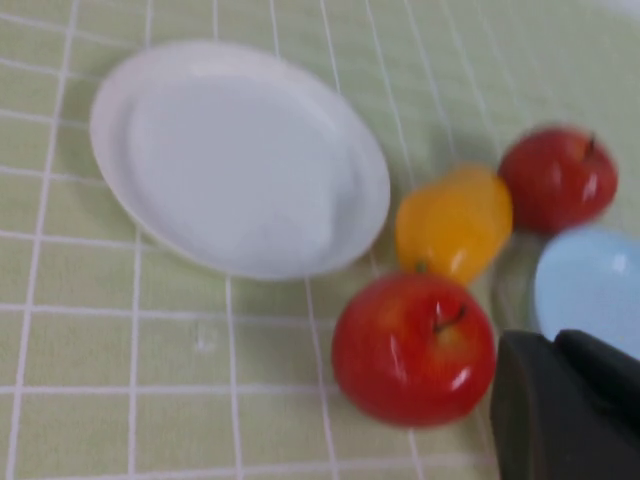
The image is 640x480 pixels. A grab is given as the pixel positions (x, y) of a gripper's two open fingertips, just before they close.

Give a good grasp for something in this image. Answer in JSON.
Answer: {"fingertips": [[351, 284], [470, 427]]}

